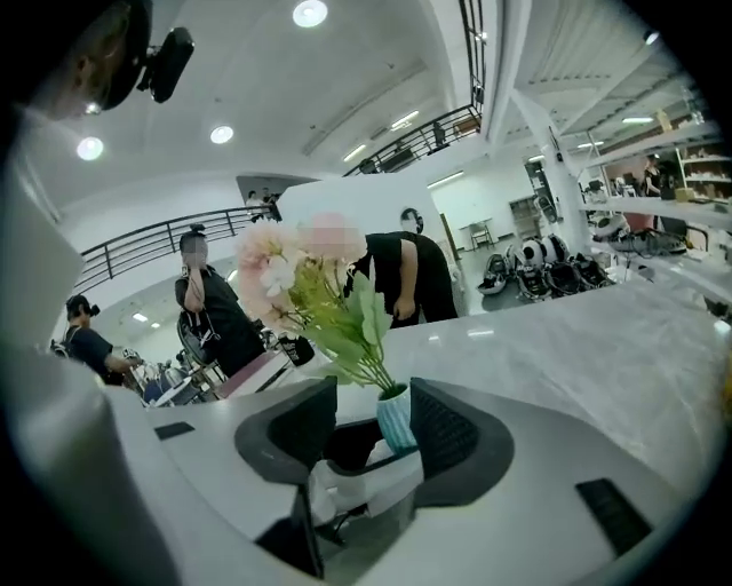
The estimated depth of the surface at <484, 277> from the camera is 6.8 ft.
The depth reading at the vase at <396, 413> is 0.4 ft.
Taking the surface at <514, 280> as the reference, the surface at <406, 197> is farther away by 3.8 ft.
